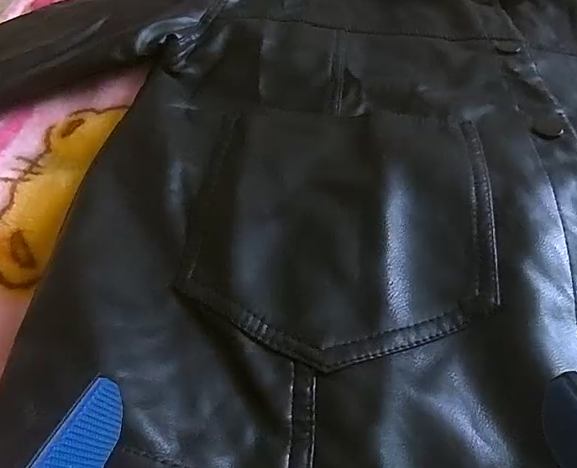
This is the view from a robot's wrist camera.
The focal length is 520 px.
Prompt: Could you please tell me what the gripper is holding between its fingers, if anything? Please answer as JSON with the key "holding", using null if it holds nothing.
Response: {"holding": null}

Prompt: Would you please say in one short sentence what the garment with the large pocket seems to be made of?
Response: It seems to be made of leather or imitation leather.

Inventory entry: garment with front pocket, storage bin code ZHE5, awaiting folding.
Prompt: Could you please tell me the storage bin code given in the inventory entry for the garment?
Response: Bin code ZHE5

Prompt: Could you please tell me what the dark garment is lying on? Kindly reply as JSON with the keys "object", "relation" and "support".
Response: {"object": "dark garment", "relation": "on", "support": "pink and yellow patterned fabric"}

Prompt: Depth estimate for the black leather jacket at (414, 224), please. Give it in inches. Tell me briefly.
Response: Somewhere near 8.3 inches.

